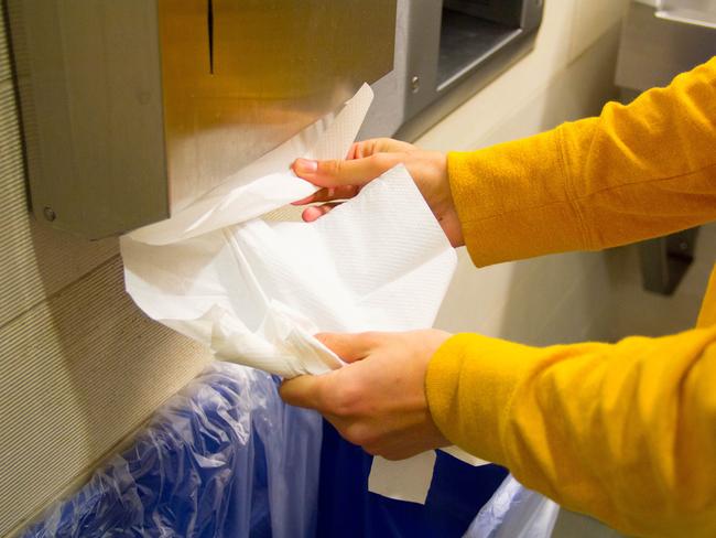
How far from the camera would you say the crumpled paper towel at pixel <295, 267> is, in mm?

1058

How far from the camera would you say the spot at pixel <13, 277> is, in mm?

972

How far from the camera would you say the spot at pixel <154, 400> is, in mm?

1169

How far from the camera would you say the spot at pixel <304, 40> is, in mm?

1009

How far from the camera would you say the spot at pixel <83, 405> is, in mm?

1082

